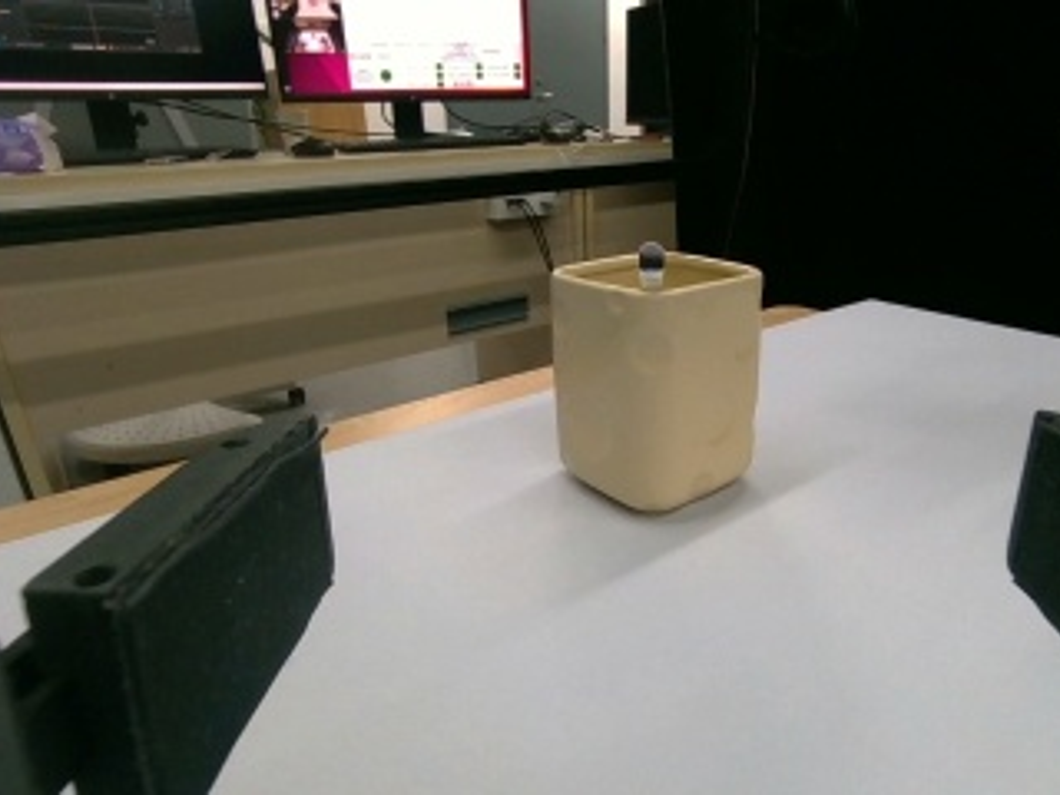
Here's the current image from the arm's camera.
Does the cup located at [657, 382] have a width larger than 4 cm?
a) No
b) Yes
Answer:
b
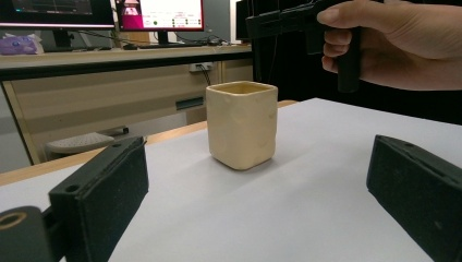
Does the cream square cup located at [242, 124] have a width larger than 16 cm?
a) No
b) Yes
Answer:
a
